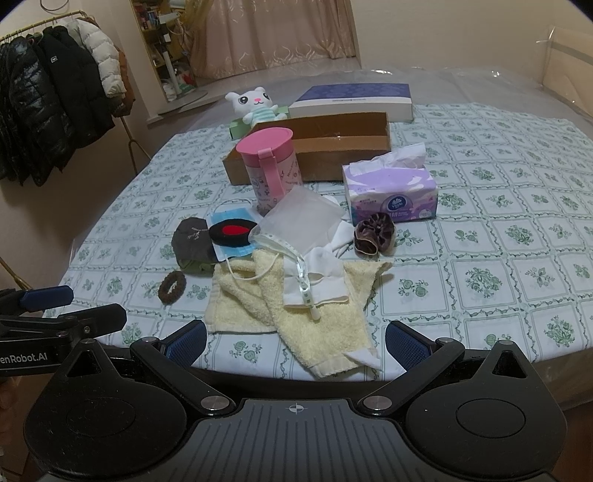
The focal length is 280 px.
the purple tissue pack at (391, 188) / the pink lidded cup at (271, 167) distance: 7.0 inches
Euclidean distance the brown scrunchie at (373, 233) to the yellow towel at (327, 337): 6.0 inches
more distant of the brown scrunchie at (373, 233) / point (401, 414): the brown scrunchie at (373, 233)
